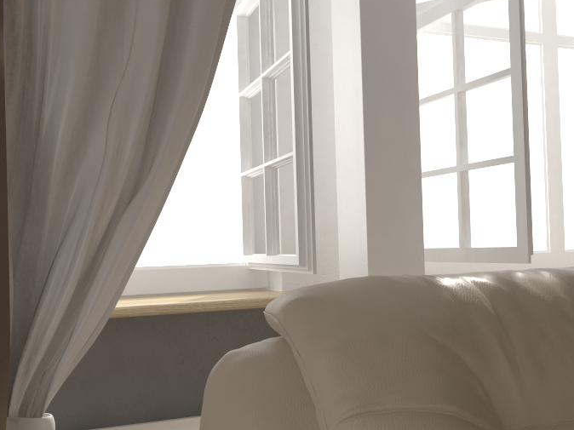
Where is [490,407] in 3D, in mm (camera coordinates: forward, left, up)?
(1073, -294, -279)

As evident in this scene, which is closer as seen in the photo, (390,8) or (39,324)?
(39,324)

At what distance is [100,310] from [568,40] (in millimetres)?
2455

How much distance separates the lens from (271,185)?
230 cm

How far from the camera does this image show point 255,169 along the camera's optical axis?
7.88ft

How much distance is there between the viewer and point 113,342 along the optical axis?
2.34m

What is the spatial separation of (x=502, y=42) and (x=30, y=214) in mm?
2168

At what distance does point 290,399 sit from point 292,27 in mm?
1167

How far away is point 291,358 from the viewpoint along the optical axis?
1213 millimetres

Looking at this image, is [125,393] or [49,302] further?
[125,393]

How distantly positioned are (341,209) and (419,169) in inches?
11.1

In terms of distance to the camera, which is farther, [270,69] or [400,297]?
[270,69]

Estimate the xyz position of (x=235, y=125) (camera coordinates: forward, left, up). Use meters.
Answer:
(2.67, 0.18, 0.31)

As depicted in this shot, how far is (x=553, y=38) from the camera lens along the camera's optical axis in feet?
10.4

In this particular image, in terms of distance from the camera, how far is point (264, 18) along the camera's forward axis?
2318 mm

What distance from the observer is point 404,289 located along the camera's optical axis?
3.94ft

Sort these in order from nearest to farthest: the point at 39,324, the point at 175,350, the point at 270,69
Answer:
the point at 39,324, the point at 270,69, the point at 175,350

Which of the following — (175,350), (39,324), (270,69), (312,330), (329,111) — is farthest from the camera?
(329,111)

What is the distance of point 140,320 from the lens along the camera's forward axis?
2373 mm

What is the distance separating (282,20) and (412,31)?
480 mm

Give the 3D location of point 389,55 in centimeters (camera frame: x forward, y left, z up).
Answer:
(233, -32, 49)

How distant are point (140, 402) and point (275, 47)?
4.08 feet

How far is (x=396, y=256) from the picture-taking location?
90.7 inches
